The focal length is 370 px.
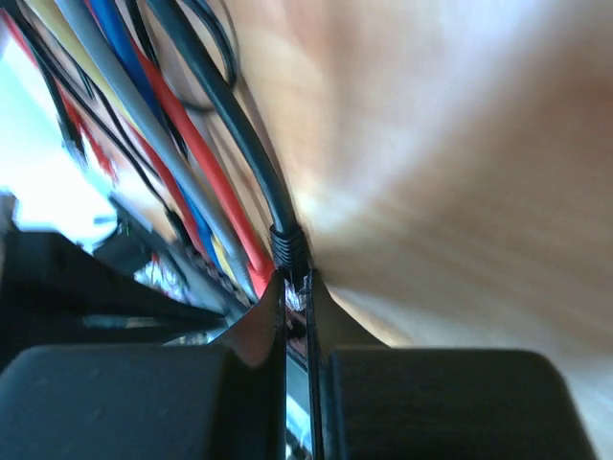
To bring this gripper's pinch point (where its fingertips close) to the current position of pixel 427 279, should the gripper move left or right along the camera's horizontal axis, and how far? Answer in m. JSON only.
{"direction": "right", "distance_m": 0.033}

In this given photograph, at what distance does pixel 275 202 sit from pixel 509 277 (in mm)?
70

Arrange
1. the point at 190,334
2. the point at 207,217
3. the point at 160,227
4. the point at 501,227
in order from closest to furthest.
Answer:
1. the point at 501,227
2. the point at 207,217
3. the point at 190,334
4. the point at 160,227

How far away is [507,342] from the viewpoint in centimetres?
8.6

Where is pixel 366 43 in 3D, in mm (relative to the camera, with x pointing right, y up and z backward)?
(11, 32, -64)

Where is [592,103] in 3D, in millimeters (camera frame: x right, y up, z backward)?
(36, 15, -45)

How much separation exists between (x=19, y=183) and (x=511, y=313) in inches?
30.97

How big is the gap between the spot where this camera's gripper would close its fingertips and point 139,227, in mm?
422

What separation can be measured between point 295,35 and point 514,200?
5.3 centimetres

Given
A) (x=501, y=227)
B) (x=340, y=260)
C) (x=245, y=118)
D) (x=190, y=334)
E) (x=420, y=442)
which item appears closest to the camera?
(x=420, y=442)

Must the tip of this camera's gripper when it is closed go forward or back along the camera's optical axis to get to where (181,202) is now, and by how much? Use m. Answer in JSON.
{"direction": "forward", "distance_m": 0.035}

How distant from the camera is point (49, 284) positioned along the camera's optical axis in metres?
0.131

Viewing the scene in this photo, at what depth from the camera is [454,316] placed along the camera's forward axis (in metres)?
0.095

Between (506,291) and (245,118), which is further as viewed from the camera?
(245,118)

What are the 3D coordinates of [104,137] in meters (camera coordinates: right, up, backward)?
(-0.170, 0.078, -0.316)

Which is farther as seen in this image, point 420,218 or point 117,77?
point 117,77

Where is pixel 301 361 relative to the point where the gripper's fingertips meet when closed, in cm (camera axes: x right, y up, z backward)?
(0.1, -4.6, -3.5)

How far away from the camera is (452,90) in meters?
0.058

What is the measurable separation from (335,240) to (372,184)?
0.035 meters

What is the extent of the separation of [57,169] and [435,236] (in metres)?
0.764

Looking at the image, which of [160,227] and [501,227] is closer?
[501,227]

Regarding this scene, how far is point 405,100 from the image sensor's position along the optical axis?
0.066 metres

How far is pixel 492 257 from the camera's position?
0.073m

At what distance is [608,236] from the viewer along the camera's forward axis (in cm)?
5.4

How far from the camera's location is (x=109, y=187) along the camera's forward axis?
1.786 feet

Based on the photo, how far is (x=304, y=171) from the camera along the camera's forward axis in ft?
0.350

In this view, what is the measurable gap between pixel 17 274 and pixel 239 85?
10.1 cm
